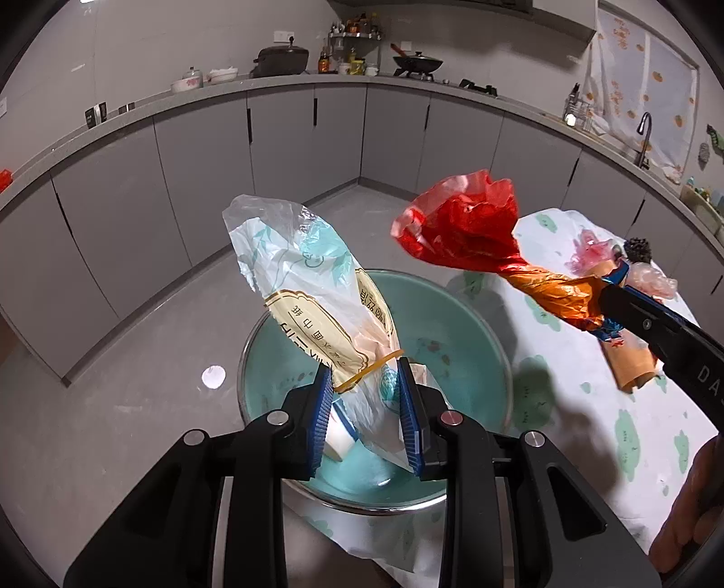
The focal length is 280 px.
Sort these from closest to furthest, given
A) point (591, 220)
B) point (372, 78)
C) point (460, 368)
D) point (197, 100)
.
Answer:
point (460, 368) < point (197, 100) < point (591, 220) < point (372, 78)

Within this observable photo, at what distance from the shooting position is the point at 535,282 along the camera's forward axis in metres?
0.14

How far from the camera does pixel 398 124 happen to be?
1.39 metres

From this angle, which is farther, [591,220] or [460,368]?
[591,220]

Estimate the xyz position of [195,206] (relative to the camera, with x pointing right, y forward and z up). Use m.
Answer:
(-0.644, 0.901, 0.353)

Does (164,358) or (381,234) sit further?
(381,234)

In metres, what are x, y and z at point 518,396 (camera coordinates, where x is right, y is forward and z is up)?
(0.130, 0.195, -0.082)

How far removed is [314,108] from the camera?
1126 mm

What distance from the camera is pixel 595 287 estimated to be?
0.383 feet

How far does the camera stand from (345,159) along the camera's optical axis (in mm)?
1555

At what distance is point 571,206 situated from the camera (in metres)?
1.09

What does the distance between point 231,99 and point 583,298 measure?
3.799ft

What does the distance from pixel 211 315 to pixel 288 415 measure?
1055 millimetres

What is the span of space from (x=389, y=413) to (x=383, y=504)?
0.07 meters

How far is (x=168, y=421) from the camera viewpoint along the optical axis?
66.0 cm

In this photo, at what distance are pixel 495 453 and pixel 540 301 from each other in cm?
10.5

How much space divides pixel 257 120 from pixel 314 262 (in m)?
1.15

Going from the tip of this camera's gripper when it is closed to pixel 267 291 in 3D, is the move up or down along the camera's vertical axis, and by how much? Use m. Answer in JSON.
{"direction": "up", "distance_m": 0.037}

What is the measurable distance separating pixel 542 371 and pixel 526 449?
0.17 m

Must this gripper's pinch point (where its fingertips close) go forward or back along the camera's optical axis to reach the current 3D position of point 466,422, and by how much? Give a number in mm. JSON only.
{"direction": "back", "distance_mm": 57}

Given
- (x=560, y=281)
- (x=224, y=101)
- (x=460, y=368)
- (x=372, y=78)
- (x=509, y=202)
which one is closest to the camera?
(x=509, y=202)

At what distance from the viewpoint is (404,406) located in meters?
0.09

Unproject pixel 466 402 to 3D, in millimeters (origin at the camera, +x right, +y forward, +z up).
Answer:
(107, 257, -107)

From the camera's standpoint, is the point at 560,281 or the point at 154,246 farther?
the point at 154,246

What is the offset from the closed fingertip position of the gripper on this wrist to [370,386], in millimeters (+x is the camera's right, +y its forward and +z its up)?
(4, -15, -3)

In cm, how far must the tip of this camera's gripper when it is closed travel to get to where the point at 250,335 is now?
12.2

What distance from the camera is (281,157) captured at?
1144 mm
